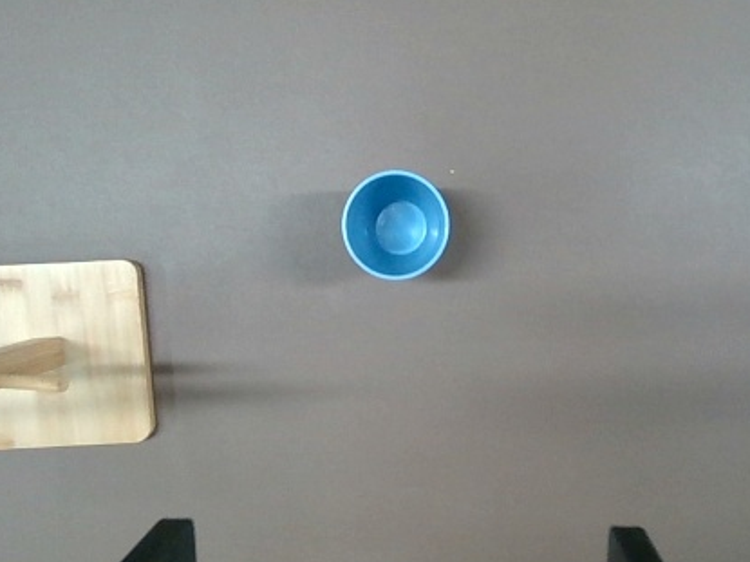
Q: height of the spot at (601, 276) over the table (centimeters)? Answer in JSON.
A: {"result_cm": 0.0}
